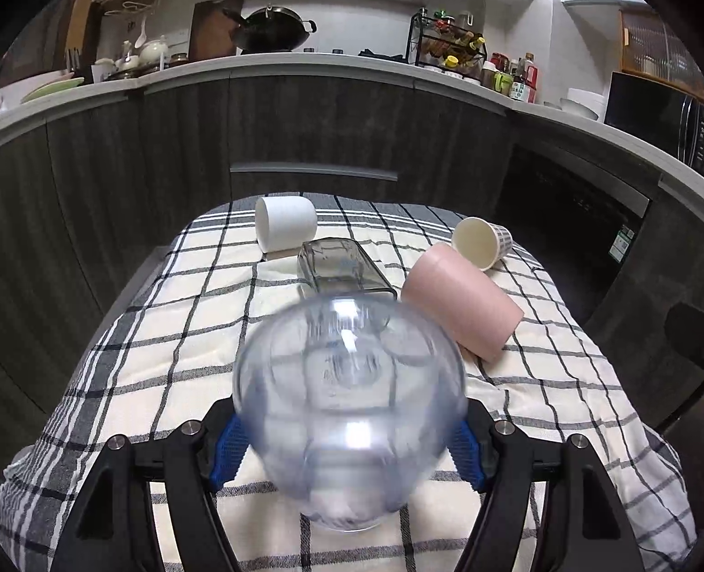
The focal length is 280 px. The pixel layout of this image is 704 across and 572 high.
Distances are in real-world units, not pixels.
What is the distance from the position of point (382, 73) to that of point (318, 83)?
20.4 cm

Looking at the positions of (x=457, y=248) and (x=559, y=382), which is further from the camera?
(x=457, y=248)

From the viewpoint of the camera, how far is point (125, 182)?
0.711m

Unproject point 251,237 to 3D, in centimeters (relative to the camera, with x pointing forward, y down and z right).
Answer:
(36.7, -6.7, -13.8)

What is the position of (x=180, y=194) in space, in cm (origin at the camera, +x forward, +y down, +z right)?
(89.8, -36.2, -65.7)

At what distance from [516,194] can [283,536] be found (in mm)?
1067

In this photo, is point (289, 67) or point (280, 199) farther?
point (289, 67)

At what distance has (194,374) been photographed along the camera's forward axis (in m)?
0.190

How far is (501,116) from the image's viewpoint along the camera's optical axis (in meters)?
0.782

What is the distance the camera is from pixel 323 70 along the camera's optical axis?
69.0cm

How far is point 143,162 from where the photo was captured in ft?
2.576

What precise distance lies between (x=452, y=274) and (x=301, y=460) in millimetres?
210

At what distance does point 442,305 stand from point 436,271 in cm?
3.0

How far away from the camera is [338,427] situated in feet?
0.216

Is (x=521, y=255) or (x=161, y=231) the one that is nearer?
(x=521, y=255)

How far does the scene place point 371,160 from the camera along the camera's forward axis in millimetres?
902

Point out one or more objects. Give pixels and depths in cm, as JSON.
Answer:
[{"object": "checked cloth", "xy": [204, 355], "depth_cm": 20.6}]

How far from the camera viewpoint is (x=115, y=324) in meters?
0.211
